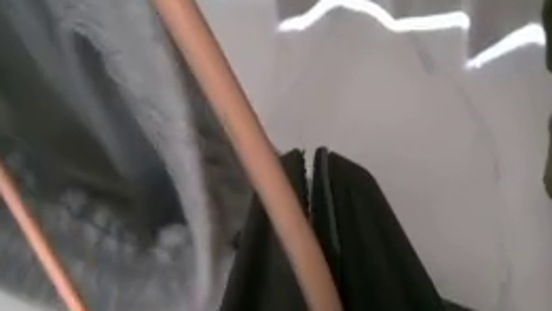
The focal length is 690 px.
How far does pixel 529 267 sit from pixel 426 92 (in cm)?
40.2

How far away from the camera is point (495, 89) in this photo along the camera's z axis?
130.8 centimetres

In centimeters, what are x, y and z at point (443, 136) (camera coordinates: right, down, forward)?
(30.6, -3.4, 126.9)

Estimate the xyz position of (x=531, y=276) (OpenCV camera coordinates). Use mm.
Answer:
(408, 193, 1088)

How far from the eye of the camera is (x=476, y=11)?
4.211 ft

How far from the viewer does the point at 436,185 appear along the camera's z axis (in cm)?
121.2

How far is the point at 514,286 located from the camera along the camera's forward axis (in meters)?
1.084

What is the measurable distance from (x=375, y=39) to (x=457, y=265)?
0.535 m

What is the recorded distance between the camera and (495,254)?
1119 mm

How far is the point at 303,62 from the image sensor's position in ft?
4.696

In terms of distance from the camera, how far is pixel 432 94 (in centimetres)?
132.7

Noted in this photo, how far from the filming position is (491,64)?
1.342m

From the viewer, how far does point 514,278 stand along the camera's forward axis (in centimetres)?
109.2

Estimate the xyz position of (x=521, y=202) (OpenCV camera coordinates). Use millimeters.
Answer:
(416, 80, 1166)
